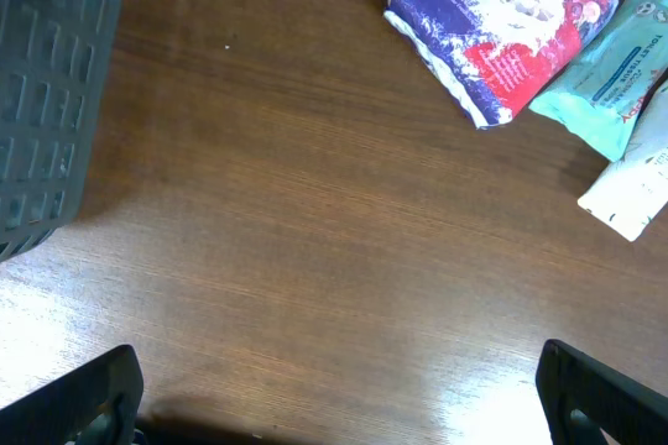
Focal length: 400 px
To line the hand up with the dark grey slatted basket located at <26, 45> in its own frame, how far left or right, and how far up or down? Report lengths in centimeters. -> 18.0 to the left, then 6.4 up
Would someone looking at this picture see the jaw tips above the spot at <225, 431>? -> yes
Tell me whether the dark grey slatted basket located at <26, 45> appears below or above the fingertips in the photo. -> above
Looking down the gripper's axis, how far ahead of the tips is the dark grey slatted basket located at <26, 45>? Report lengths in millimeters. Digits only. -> 178
